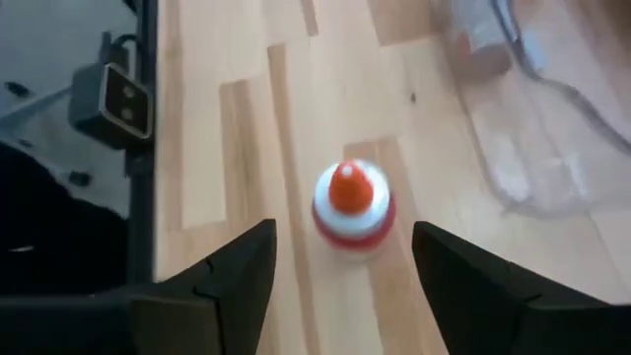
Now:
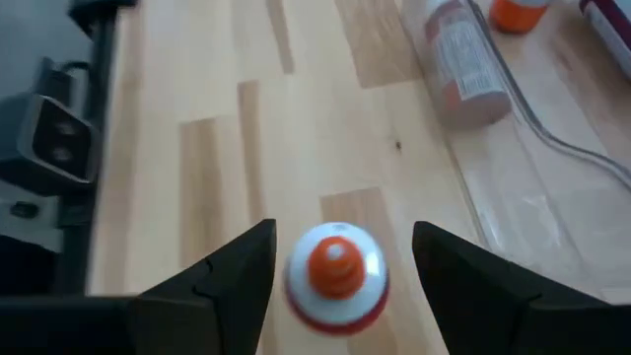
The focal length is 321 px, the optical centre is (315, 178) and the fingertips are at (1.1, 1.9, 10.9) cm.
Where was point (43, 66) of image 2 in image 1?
[105, 41]
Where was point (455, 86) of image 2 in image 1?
[465, 39]
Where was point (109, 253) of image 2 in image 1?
[169, 196]
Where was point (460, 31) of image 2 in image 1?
out of view
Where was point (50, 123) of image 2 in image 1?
[117, 88]
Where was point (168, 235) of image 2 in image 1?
[215, 179]
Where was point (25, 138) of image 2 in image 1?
[101, 100]
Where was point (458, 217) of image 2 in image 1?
[466, 158]
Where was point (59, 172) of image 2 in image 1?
[127, 129]
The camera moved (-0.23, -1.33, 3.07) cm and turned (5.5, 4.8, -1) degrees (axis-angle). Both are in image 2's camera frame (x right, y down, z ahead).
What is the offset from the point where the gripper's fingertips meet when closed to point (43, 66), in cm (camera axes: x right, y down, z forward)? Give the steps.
Match in image 1: (105, 41)
Lens distortion: small
With the camera's turn undone = (105, 41) rotated by (-5.5, -4.8, 1) degrees = (75, 65)
Shift in x = 75 - 43 = 32 px
Pixels from centre = 75 - 315 = -240 px
Depth = (focal length * move right - pixels from centre * move ahead) / shift = (321 * (-0.23) - (-240) * 3.07) / 32 = (-73.83 - (-736.8)) / 32 = 662.97 / 32 = 20.7 cm
Right of the camera ~ -17.7 cm
Down from the camera ~ -7.3 cm
From the fingertips = (right, down, depth) - fingertips = (-17.7, -7.3, 20.7) - (1.1, 1.9, 10.9) = (-18.8, -9.2, 9.8) cm
Between the fingers? no
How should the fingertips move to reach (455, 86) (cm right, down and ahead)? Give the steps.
Match in image 1: (465, 39)
Lens distortion: small
With the camera's turn undone = (465, 39) rotated by (-5.5, -4.8, 1) degrees = (431, 80)
Shift in x = 431 - 455 = -24 px
Pixels from centre = 431 - 315 = 116 px
Depth = (focal length * move right - pixels from centre * move ahead) / shift = (321 * (-0.23) - 116 * 3.07) / (-24) = (-73.83 - 356.12) / (-24) = -429.95 / (-24) = 17.9 cm
Right of the camera = (x - centre x) * depth / focal length = (455 - 315) * 17.9 / 321 = 7.8 cm
Down from the camera = (y - centre y) * depth / focal length = (86 - 178) * 17.9 / 321 = -5.1 cm
From the fingertips = (right, down, depth) - fingertips = (7.8, -5.1, 17.9) - (1.1, 1.9, 10.9) = (6.7, -7.0, 7.0) cm
Between the fingers? no
